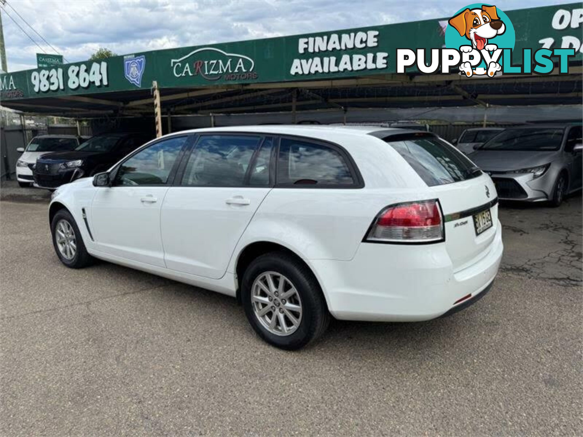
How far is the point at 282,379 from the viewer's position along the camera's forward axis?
2875mm

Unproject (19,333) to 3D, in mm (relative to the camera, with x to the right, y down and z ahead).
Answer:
(-2210, 934, 3525)

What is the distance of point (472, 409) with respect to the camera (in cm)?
255

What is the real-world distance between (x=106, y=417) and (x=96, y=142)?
10668 mm

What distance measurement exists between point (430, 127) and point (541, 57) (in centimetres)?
1172

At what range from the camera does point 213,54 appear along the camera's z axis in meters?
9.05

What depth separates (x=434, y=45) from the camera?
23.2 feet

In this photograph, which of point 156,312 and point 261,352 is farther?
point 156,312

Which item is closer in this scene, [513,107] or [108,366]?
[108,366]

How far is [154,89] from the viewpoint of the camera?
9.77 m

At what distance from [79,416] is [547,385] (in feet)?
9.43

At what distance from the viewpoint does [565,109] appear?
54.2 ft

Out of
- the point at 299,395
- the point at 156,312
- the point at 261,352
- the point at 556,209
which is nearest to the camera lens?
the point at 299,395

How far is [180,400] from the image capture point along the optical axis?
2666mm

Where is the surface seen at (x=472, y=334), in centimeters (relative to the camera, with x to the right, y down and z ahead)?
(144, 92, 344)

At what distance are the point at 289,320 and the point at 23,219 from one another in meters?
7.42

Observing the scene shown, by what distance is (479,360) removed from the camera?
3.07 metres

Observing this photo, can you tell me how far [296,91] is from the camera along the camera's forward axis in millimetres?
12742

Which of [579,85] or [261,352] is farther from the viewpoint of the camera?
[579,85]

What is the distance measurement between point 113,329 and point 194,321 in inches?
25.5

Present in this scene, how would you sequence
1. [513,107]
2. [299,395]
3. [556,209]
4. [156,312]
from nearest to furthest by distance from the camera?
[299,395]
[156,312]
[556,209]
[513,107]

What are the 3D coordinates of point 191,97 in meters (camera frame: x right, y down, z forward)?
(-3.15, -3.84, 13.73)

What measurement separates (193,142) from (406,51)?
489cm
